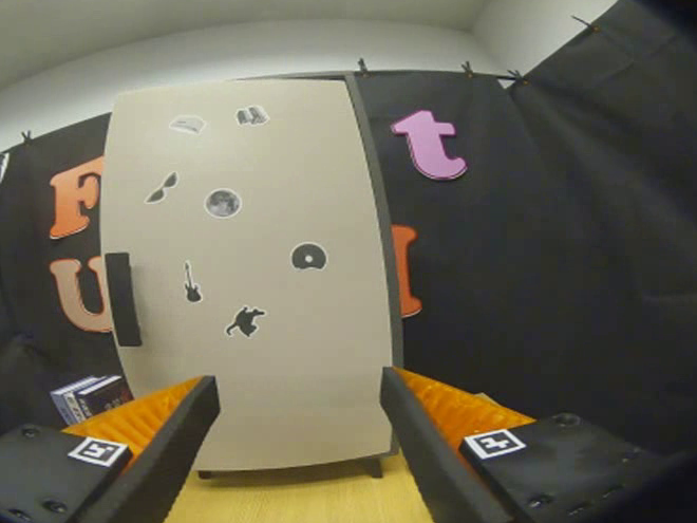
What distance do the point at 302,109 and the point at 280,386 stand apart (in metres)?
0.467

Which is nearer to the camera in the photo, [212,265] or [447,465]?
[447,465]

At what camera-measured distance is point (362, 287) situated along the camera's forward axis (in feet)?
1.546

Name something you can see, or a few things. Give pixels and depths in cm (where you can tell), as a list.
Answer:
- pale cabinet (256, 288): 44.0 cm
- light wooden table (287, 522)

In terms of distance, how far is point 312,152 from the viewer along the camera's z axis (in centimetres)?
47.4

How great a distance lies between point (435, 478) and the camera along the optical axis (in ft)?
0.265

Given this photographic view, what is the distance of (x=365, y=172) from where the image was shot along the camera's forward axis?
48.4cm

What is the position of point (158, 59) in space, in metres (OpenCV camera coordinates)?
(-0.927, -1.220, 1.299)

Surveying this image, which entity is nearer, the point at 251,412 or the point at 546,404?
the point at 251,412

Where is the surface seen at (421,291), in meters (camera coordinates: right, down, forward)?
(0.203, 0.092, 0.934)

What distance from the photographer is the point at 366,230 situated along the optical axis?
47.8 cm

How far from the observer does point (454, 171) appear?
3.185 ft

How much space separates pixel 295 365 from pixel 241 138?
0.375m

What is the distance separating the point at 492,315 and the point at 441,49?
1700mm

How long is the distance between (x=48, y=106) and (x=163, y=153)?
69.49 inches

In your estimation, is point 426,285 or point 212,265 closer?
point 212,265

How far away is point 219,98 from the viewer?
1.479ft

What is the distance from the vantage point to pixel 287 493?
0.482 m
